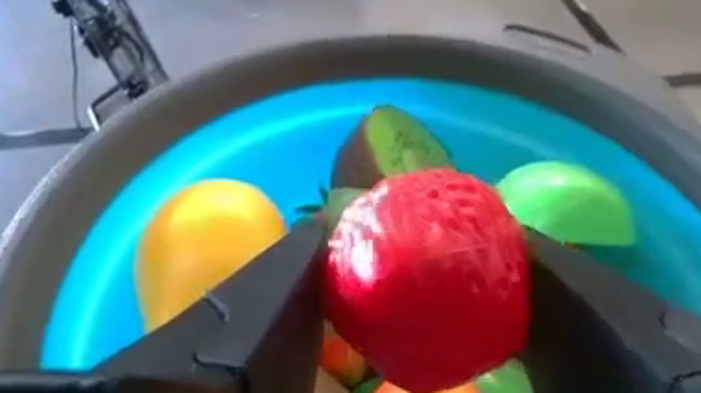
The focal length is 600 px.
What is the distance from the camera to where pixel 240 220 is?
0.522 ft

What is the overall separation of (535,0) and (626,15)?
37.1cm

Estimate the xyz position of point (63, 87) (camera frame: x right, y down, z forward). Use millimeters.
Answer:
(-946, -360, 1958)

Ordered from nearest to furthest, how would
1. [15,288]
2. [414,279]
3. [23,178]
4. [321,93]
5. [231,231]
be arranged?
1. [414,279]
2. [15,288]
3. [231,231]
4. [321,93]
5. [23,178]

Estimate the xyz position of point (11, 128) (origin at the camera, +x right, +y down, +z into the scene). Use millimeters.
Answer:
(-1031, -209, 1817)

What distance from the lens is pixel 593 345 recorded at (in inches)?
2.93

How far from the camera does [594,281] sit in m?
0.081

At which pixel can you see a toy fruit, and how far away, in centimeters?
(427,283), 8.2 centimeters

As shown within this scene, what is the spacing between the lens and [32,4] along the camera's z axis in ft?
7.646

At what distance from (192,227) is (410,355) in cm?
8.7

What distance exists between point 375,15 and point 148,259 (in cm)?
234.9

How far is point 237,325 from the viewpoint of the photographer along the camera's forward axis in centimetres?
6.9

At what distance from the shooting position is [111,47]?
1522 millimetres

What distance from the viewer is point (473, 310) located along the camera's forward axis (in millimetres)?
83

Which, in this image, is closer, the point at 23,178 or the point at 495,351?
the point at 495,351

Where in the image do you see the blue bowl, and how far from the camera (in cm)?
[102,253], 16.5 cm

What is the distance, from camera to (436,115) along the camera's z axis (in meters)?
0.213

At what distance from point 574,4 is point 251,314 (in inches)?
106.74

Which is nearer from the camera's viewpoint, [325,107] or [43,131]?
[325,107]
